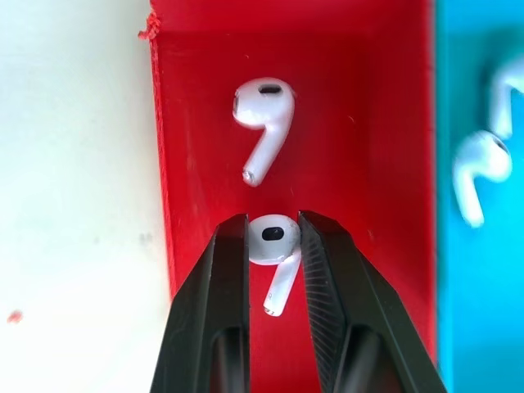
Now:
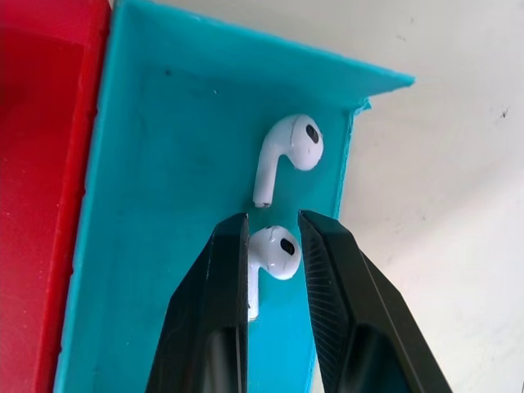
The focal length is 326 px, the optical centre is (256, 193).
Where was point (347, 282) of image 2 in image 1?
on the gripper
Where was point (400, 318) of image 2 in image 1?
on the gripper
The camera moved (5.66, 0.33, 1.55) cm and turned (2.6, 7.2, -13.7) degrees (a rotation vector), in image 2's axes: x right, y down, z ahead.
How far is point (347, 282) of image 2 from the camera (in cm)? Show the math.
Match in image 1: it moves with the camera, so can't triangulate
Depth: about 6.5 cm
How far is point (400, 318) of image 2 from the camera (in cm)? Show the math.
Match in image 1: it moves with the camera, so can't triangulate
Depth: about 6.2 cm
